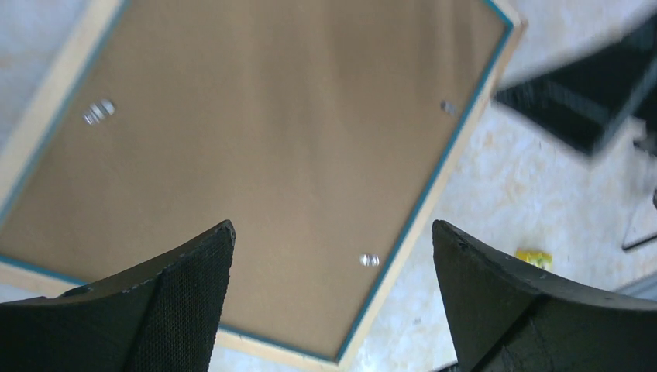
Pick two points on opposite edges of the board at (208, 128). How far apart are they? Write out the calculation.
Actual size: about 36.3 cm
Edge pixels: (43, 81), (438, 195)
Apparent size = sqrt((438 - 43)^2 + (195 - 81)^2) = 411 px
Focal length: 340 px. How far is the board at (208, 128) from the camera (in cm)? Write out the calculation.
Depth = focal length * actual size / apparent size = 340 * 36.3 / 411 = 30.0 cm
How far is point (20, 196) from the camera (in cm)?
24.1
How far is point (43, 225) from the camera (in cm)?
24.9
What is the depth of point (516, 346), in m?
0.080
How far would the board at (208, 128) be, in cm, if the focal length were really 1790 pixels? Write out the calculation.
Depth = focal length * actual size / apparent size = 1790 * 36.3 / 411 = 158.1 cm
